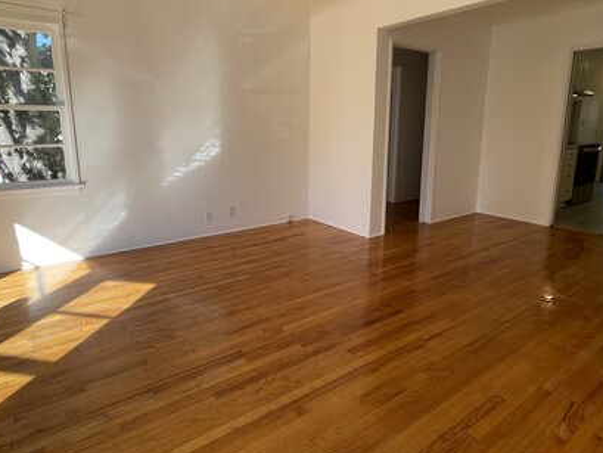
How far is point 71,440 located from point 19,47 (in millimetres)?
3251

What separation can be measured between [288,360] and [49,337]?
5.02ft

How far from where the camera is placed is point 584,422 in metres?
1.83

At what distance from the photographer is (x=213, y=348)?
7.78 ft

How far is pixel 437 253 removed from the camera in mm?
4076

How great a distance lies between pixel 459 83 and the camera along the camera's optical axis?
199 inches

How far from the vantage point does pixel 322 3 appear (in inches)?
166

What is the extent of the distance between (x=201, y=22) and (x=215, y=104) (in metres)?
0.83

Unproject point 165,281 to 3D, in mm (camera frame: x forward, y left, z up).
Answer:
(3323, 1154, -451)

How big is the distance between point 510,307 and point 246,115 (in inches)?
129

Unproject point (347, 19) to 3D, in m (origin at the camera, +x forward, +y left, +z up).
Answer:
(4.27, -0.51, 2.33)

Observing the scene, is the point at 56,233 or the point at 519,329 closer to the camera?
the point at 519,329

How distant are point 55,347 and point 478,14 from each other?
525 centimetres

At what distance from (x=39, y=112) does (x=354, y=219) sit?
3.38m

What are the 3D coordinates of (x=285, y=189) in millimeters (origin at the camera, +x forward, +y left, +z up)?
(5041, 217, 493)

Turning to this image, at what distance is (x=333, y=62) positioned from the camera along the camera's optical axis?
4555 millimetres

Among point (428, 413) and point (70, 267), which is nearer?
point (428, 413)

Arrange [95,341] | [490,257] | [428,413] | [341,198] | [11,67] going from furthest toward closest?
[341,198] → [490,257] → [11,67] → [95,341] → [428,413]

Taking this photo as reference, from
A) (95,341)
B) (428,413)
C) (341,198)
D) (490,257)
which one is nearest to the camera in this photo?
(428,413)

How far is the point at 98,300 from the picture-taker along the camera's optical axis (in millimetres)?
2965

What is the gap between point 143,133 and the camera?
388cm

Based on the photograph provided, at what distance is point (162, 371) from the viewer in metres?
2.16

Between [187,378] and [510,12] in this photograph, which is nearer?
[187,378]
